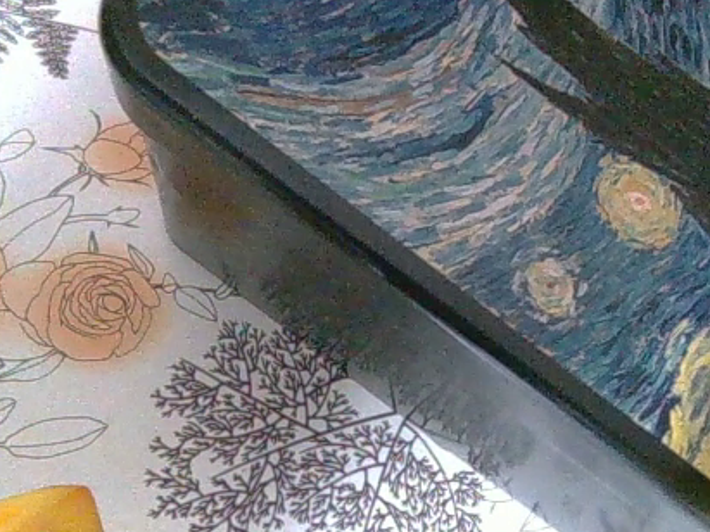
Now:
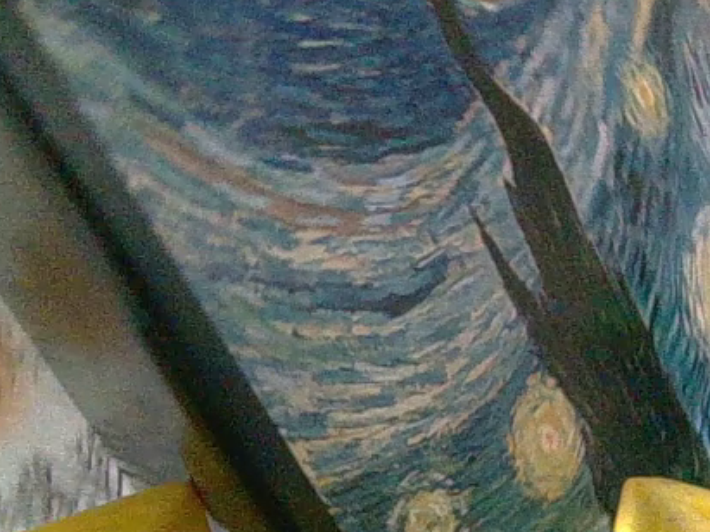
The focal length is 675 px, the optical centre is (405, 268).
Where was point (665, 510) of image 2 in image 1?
moved
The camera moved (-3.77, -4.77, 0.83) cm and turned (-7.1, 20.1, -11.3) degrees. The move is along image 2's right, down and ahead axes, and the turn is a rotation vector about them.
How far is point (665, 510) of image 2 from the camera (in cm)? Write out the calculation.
Same point in image 1: it moved, so can't triangulate
Estimated depth ≈ 8.0 cm
